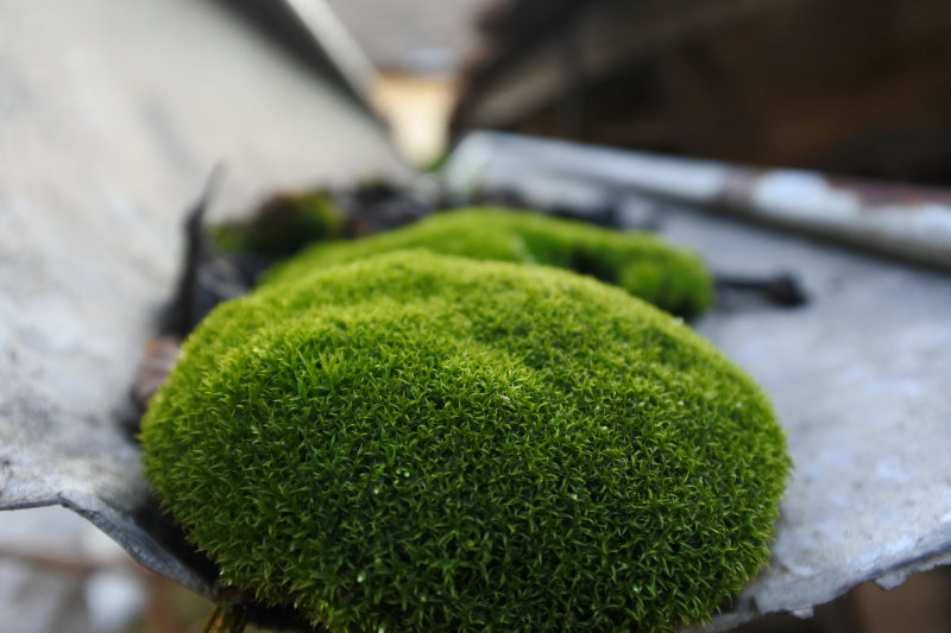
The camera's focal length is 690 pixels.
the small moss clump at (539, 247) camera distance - 13.4 cm
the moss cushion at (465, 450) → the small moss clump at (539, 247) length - 6.5 cm
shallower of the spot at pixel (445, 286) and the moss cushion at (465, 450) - The moss cushion at (465, 450)
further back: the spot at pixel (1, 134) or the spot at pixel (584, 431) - The spot at pixel (1, 134)
